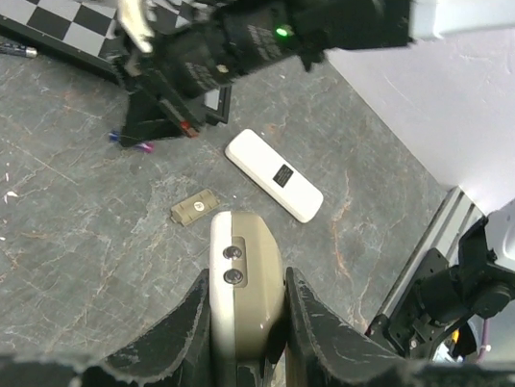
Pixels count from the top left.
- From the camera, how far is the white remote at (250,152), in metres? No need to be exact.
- 0.50 m
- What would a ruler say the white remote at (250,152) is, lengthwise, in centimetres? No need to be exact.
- 13 cm
